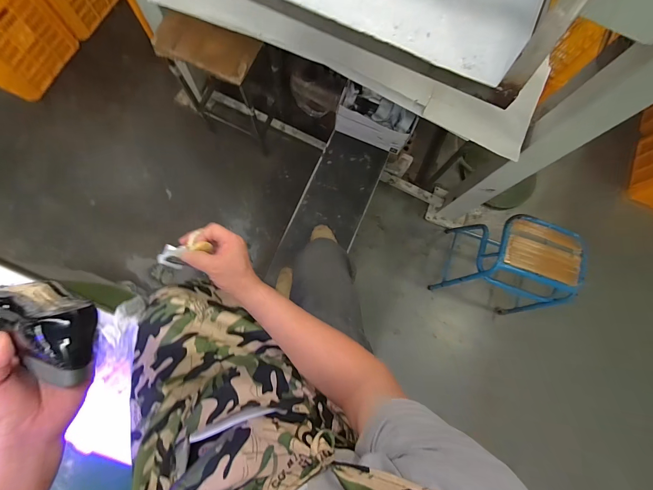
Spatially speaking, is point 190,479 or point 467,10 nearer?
point 190,479

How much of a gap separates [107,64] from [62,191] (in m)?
0.710

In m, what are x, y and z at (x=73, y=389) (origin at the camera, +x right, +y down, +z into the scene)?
(-0.282, 0.161, 0.341)

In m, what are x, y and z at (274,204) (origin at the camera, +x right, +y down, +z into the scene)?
(-0.263, -0.202, 1.533)

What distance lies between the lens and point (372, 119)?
3.779 ft

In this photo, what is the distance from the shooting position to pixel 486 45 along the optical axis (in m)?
0.489

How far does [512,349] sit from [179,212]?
6.020 feet

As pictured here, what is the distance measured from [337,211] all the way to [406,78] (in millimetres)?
512

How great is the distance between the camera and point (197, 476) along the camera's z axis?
340 millimetres

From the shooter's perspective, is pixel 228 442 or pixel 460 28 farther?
pixel 460 28

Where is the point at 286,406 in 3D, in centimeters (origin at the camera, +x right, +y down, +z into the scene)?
(-6.3, 25.3, 47.8)

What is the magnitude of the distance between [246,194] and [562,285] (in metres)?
1.356

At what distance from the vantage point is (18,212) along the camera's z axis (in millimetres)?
1445

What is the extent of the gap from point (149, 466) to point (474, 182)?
134.8 centimetres

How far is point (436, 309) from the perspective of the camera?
4.726ft

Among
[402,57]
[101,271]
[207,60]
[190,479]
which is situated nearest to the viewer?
[190,479]

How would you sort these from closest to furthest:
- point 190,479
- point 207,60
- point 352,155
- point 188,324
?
point 190,479, point 188,324, point 207,60, point 352,155

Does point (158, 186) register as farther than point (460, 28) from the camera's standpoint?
Yes

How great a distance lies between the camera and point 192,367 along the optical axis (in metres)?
0.553

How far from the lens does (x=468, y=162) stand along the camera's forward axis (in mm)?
1539

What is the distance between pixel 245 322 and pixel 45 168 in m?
1.599

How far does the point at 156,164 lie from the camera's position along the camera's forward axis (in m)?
1.529

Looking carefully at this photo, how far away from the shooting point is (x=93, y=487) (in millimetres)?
673
